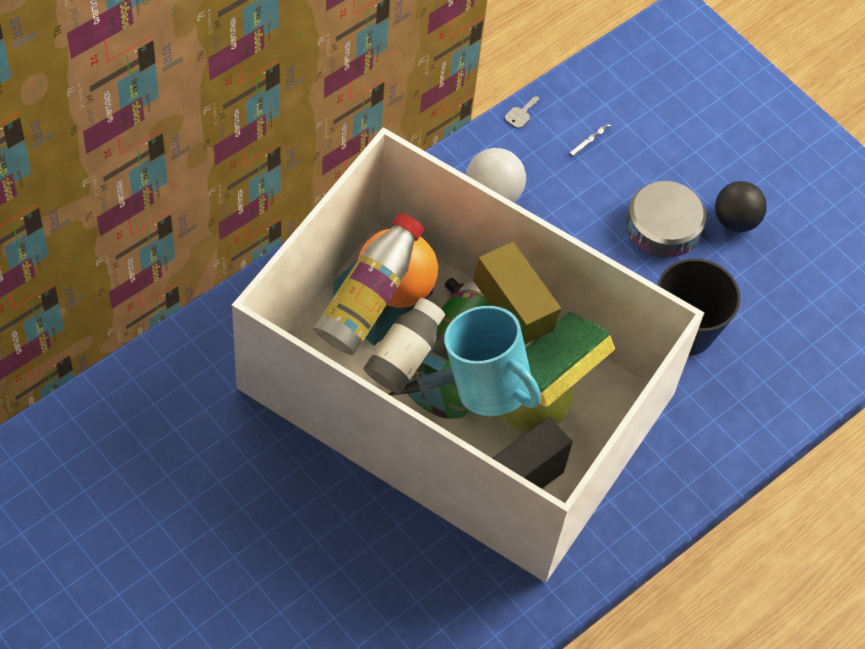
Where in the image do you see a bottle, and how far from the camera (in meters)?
(369, 286), 1.826 meters

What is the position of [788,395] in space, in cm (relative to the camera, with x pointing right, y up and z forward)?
(37.8, -7.5, 200.0)

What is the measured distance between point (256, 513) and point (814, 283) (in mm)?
667

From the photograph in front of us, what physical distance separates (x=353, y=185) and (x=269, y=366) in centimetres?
20.9

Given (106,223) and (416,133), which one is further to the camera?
(416,133)

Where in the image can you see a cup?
(704, 295)

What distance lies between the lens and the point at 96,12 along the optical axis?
82.91 inches

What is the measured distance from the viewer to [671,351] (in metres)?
1.82

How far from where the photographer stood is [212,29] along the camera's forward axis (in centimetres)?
228.7

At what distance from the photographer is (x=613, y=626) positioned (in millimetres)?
2742

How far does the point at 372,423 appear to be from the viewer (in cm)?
183.1

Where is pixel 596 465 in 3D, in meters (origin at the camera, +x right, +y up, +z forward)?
(0.153, -0.131, 1.754)

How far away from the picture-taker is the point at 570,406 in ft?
6.33

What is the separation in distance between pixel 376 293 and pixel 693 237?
41.3 cm

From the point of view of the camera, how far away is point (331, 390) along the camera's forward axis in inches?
72.04

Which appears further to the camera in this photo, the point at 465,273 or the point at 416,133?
the point at 416,133

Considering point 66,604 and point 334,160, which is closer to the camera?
point 66,604

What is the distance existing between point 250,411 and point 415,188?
0.949 feet

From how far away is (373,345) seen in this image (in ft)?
6.54
